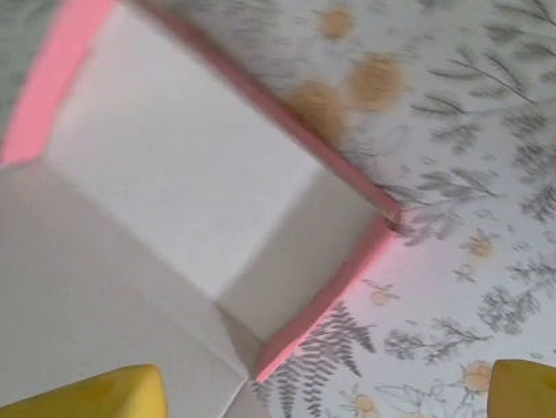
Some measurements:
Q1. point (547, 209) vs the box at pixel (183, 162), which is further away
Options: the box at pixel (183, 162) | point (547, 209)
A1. the box at pixel (183, 162)

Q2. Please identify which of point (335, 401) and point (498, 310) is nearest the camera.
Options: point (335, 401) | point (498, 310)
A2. point (498, 310)

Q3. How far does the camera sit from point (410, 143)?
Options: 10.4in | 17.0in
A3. 10.4in

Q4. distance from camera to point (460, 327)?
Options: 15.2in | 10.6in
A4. 10.6in

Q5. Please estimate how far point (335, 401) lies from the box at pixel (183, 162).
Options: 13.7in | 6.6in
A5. 6.6in

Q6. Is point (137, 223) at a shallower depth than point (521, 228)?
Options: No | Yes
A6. No

